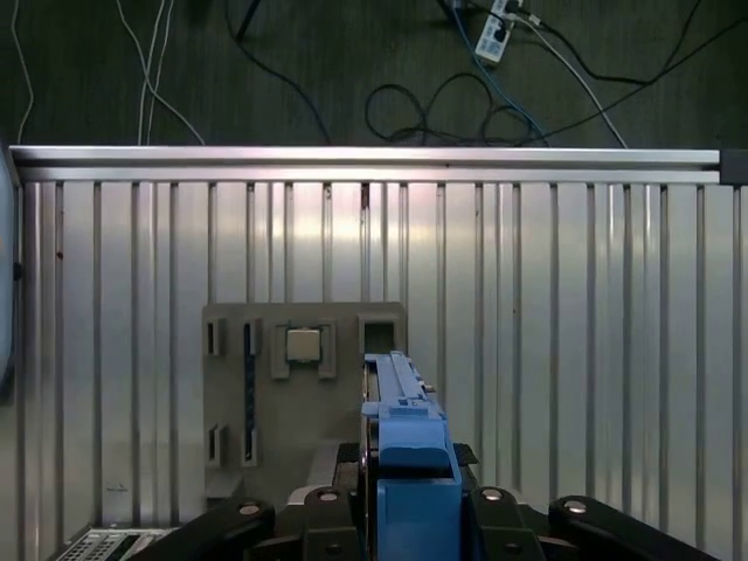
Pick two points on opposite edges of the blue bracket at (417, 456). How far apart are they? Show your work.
True size ≈ 2.0 cm
Edges: (379, 461), (454, 453)
Apparent size = √((454 - 379)² + (461 - 453)²) = 75 px
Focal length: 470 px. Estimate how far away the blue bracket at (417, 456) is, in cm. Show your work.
Distance = focal length · true size / apparent size = 470 · 2.0 / 75 = 12.5 cm
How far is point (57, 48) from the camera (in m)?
1.324
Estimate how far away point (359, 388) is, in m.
0.478
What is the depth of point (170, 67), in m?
1.326
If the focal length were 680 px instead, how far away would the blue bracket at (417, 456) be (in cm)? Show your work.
Distance = focal length · true size / apparent size = 680 · 2.0 / 75 = 18.1 cm
